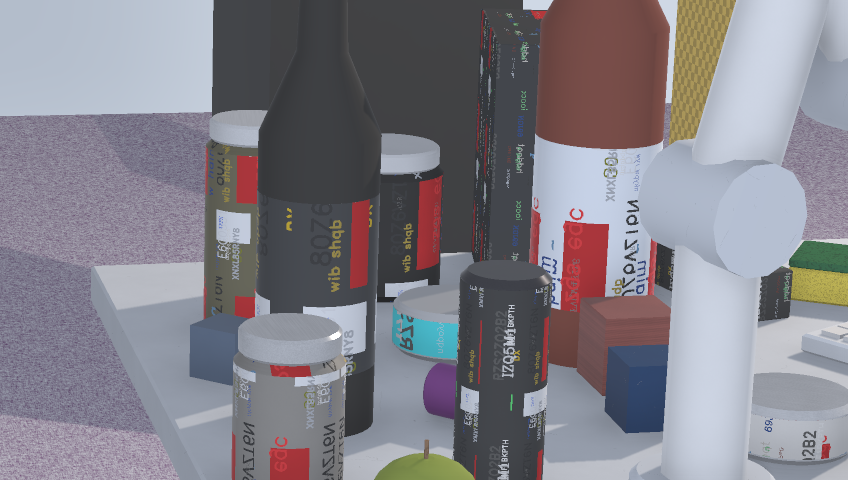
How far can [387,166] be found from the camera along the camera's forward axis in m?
1.739

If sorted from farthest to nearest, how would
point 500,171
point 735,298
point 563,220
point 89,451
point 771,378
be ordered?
point 89,451, point 500,171, point 563,220, point 771,378, point 735,298

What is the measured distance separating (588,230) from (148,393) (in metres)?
0.316

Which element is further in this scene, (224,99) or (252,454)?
(224,99)

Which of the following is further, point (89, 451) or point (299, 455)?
point (89, 451)

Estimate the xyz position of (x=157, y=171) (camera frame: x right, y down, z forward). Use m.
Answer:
(-0.598, -0.154, 5.302)

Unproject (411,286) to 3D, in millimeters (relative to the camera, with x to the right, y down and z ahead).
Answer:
(-9, 35, 1765)

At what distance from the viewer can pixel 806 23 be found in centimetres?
125.9

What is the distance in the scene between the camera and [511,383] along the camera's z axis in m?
1.346

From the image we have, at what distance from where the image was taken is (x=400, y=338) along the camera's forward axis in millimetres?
1639

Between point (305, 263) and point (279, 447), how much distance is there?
0.140 meters

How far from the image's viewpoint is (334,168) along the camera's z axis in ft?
4.668

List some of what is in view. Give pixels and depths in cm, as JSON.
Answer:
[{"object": "jar", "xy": [288, 399], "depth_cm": 133.5}]

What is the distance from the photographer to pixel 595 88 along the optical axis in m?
1.577

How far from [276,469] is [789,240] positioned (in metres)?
0.318

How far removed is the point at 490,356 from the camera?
1.343 metres

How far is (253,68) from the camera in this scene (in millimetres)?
3513

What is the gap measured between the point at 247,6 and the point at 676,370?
231.6cm
